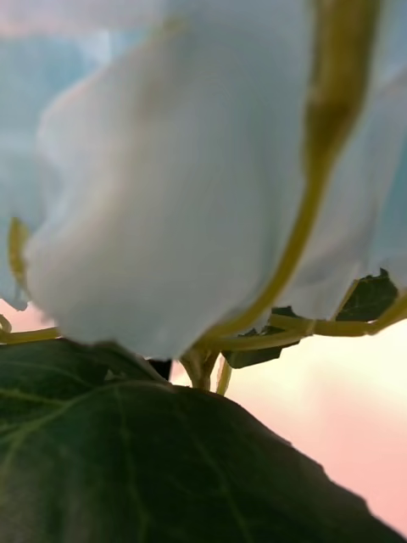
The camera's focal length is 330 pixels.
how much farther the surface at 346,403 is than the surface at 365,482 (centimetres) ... 6.0
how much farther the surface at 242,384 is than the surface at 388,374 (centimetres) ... 13.5
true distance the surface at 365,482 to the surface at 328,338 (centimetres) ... 17.8
